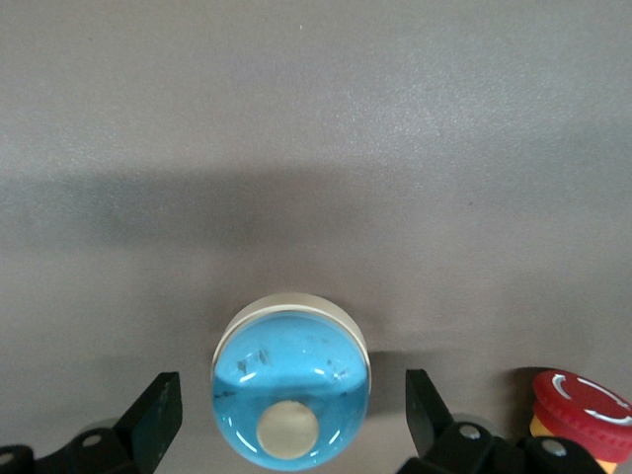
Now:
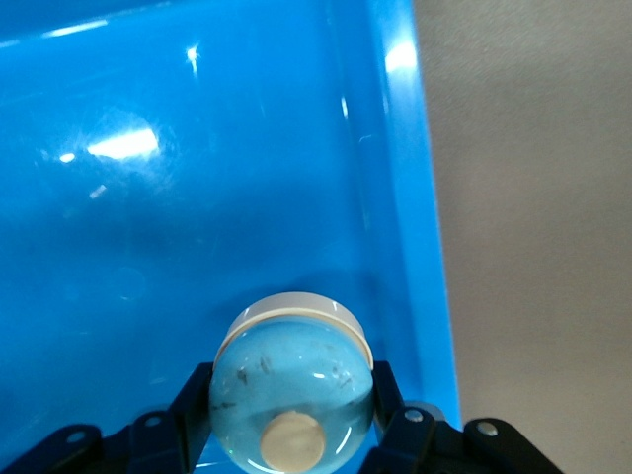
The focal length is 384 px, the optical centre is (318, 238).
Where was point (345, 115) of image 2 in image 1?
out of view
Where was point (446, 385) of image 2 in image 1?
out of view
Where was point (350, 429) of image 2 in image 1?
moved
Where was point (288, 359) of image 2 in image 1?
moved
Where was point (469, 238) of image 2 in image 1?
out of view
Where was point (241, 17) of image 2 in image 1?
out of view
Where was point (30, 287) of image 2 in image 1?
out of view
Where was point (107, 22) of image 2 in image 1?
out of view
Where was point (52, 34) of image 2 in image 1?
out of view
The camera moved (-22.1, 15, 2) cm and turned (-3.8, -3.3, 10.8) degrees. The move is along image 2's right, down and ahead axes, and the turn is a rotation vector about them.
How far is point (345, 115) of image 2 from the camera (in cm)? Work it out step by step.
In image 1: out of view, so can't triangulate
Depth ≈ 15.8 cm
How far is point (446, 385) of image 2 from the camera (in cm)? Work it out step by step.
In image 1: out of view, so can't triangulate
Depth ≈ 15.9 cm
